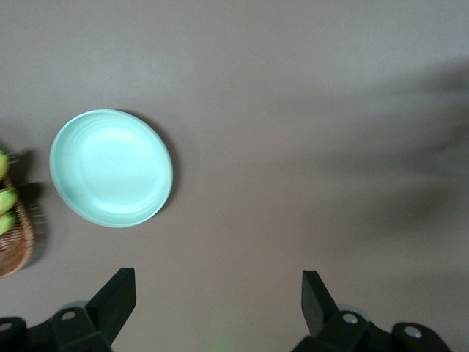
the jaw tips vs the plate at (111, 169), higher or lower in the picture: Lower.
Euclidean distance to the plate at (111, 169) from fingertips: 0.387 m.
